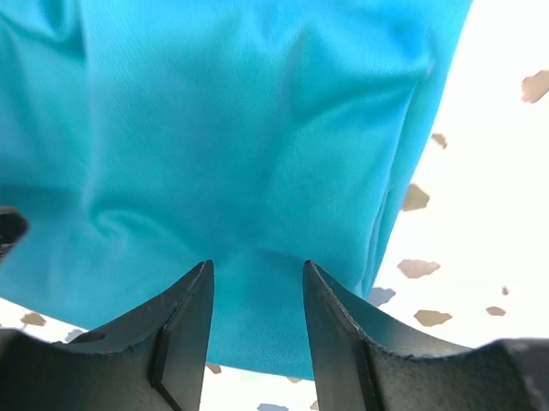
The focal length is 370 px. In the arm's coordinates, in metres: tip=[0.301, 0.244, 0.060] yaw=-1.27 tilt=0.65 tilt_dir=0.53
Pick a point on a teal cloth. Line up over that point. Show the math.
Teal cloth: pixel (162, 138)
Going straight down, the gripper lands at: (265, 253)
Gap right in the picture ≈ -0.040 m
Gap up in the picture ≈ 0.052 m
Picture right, in the arm's axes = (cos(yaw), sin(yaw)) = (cos(-1.27), sin(-1.27)) = (0.296, -0.955)
Picture up, in the arm's axes = (-sin(yaw), cos(yaw)) = (0.955, 0.296)
Move = gap right * picture right + gap up * picture up = -0.040 * (0.296, -0.955) + 0.052 * (0.955, 0.296) = (0.038, 0.054) m
Target = tip + move = (0.301, 0.244) + (0.038, 0.054) = (0.339, 0.298) m
Distance to move = sqrt(0.038^2 + 0.054^2) = 0.066 m
Lined up already (within 0.02 m)? 0.066 >= 0.02, so no
